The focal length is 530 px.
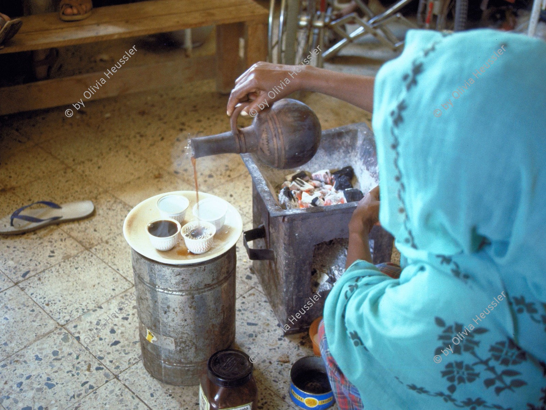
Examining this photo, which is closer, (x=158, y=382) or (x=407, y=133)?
(x=407, y=133)

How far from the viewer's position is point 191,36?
5107 millimetres

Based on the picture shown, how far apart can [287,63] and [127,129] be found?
1.39 m

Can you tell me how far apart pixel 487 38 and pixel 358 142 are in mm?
1538

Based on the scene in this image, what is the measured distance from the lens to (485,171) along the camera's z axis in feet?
3.32

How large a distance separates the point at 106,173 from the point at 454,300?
9.59 feet

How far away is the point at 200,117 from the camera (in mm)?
4309

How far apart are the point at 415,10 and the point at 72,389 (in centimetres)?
574

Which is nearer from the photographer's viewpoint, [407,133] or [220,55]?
[407,133]

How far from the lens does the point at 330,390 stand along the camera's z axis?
6.90 ft

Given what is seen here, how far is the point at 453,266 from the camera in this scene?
1.18 meters

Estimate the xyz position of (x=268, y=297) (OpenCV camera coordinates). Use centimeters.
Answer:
(-2, 46, 264)

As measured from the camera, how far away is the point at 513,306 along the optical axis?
3.88 feet

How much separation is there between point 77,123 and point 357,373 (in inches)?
135

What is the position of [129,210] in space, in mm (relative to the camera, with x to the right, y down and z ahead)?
(-885, 33, 3294)

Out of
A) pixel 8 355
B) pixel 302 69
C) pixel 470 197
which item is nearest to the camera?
pixel 470 197

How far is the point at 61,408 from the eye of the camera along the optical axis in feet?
6.96

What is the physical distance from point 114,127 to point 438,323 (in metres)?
3.46

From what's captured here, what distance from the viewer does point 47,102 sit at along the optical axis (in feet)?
13.1

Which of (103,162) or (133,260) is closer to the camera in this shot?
(133,260)

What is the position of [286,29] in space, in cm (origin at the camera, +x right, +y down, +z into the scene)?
(11, -139, 421)

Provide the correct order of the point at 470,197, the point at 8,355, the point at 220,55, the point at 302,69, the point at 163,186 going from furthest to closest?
1. the point at 220,55
2. the point at 163,186
3. the point at 8,355
4. the point at 302,69
5. the point at 470,197

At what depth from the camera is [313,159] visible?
8.85ft
